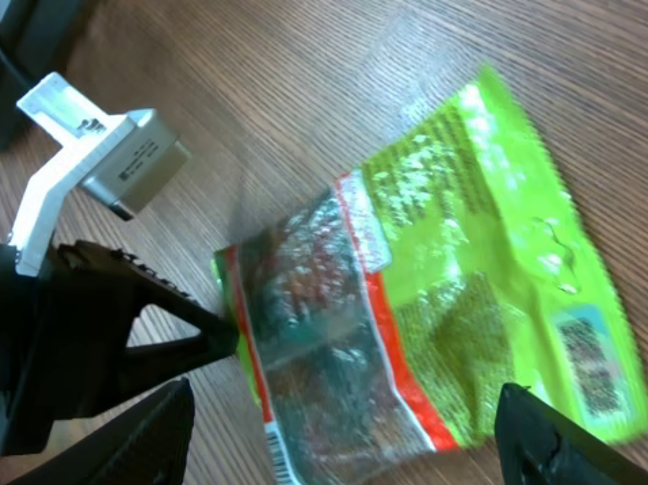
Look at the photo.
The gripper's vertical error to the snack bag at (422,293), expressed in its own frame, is 25 mm down.
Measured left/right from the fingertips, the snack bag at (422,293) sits 32 mm right.
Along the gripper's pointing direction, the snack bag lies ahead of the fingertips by 87 mm.
